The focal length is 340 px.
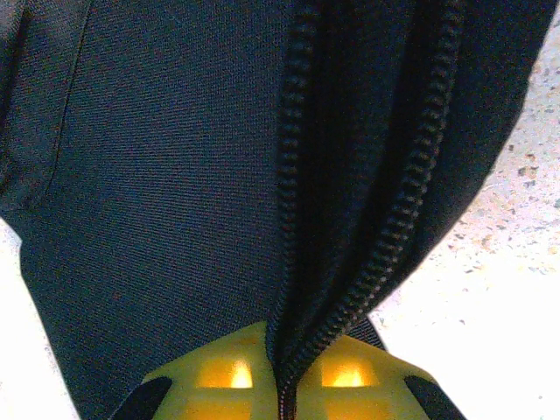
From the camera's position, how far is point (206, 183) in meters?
0.16

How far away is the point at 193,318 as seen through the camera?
0.16m

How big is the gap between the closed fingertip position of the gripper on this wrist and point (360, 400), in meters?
0.04

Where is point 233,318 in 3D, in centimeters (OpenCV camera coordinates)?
(-2.1, 4.6, 14.8)

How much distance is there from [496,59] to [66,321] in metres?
0.23

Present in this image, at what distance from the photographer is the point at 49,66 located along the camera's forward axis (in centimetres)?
20.3

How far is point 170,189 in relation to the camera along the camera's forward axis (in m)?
0.17

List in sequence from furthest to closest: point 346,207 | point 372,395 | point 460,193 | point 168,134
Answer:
point 168,134 > point 460,193 > point 346,207 > point 372,395

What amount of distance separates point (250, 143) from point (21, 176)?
0.18 meters

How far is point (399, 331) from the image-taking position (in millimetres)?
131

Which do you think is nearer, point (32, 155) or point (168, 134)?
point (168, 134)

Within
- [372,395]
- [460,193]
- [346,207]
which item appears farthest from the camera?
[460,193]

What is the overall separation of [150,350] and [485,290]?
0.486 ft

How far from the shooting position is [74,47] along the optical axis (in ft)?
0.63

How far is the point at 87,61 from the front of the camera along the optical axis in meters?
0.19

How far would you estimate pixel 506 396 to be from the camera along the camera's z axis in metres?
0.12

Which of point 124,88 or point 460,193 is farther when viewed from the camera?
point 124,88

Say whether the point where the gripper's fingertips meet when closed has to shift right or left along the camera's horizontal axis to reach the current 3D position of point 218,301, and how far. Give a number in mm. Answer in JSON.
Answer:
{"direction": "left", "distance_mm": 30}

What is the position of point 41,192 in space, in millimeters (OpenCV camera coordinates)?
(-158, -14, 223)

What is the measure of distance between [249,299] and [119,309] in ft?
0.26

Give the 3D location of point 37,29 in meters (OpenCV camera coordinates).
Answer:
(-0.141, -0.106, 0.195)

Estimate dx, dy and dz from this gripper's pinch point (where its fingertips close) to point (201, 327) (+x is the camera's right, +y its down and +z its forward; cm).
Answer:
(-3.8, 1.7, 6.3)

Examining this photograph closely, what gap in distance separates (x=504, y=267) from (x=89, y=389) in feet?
0.67

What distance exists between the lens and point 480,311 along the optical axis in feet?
0.38

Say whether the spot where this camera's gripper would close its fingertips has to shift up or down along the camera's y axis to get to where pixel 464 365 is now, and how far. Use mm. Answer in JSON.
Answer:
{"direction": "down", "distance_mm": 20}

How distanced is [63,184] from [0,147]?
63 mm
